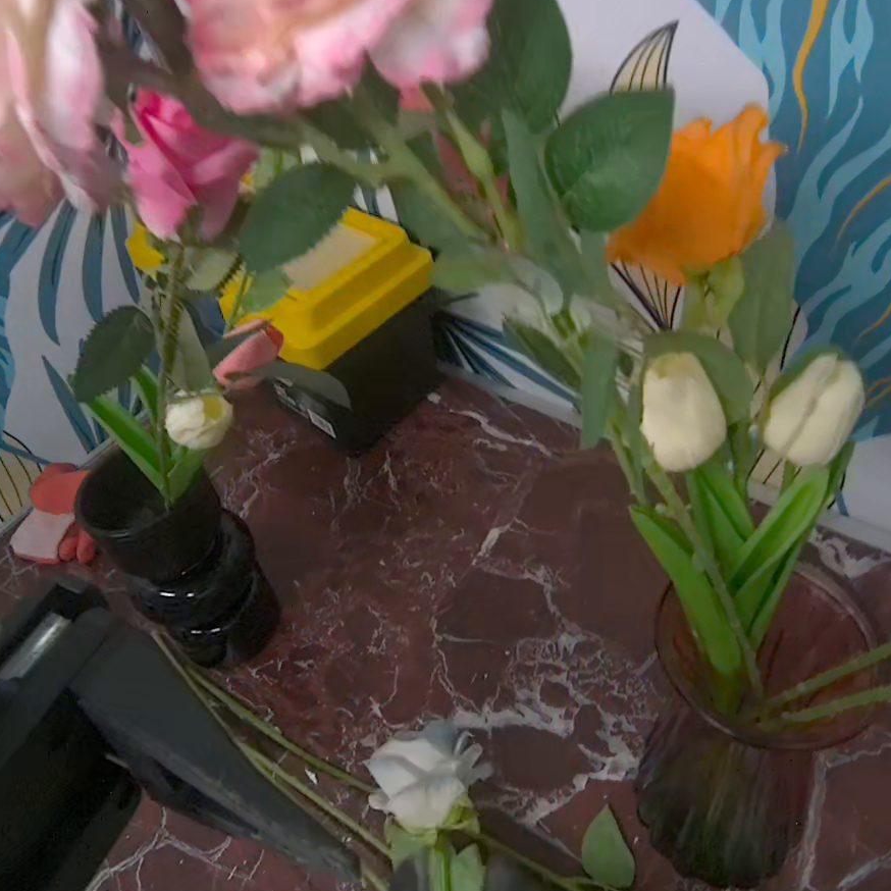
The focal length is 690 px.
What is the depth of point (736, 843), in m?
0.390
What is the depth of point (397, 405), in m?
0.746
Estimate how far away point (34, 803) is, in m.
0.164
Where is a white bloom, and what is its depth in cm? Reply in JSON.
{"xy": [818, 407], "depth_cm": 27.1}
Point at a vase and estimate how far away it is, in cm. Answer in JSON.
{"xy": [702, 815], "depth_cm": 39.2}
